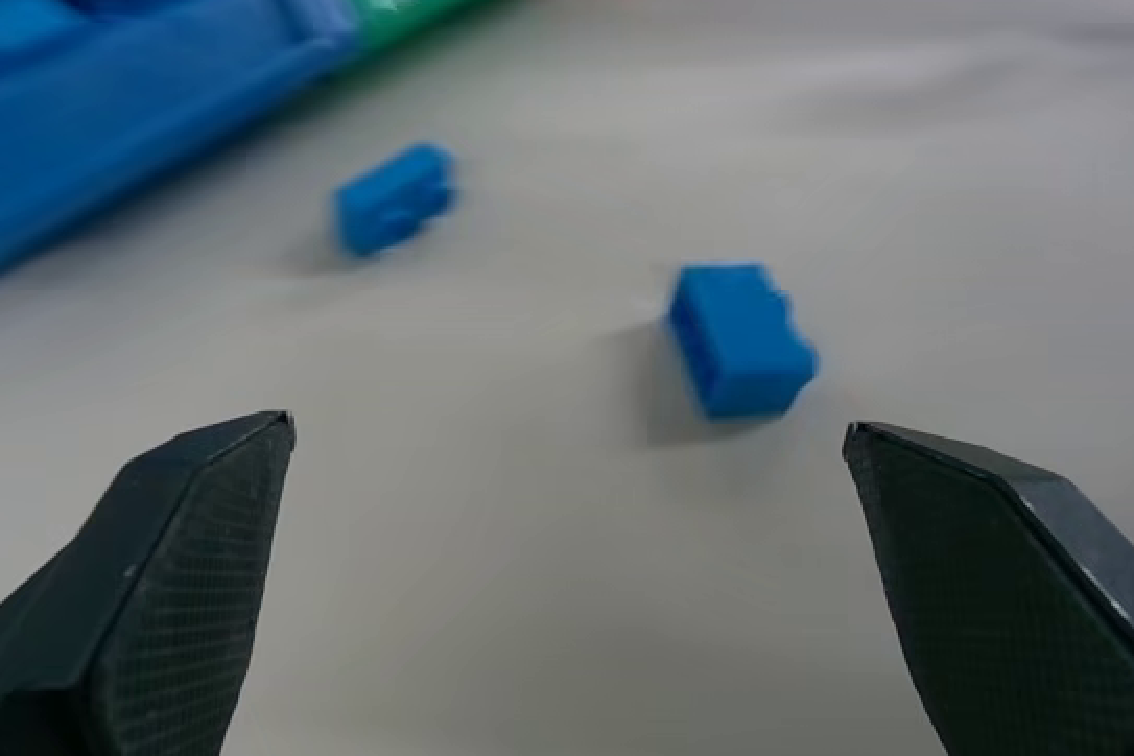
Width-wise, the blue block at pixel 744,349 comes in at 0.022 m.
